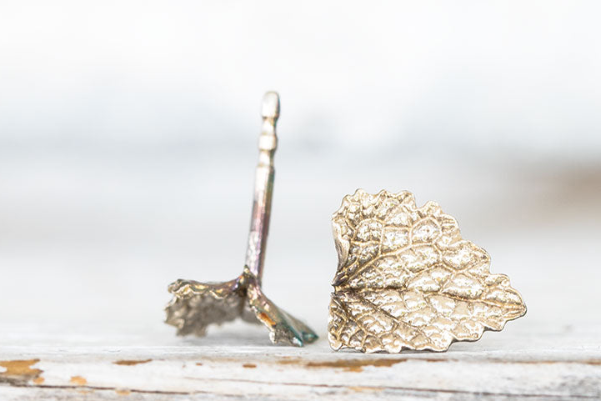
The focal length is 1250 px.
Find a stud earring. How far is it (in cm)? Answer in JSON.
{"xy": [248, 283], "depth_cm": 6.7}
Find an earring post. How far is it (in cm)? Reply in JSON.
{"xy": [263, 186], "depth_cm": 6.9}
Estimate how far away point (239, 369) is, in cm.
5.9
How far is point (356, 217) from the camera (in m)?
0.067
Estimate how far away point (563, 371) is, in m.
0.059
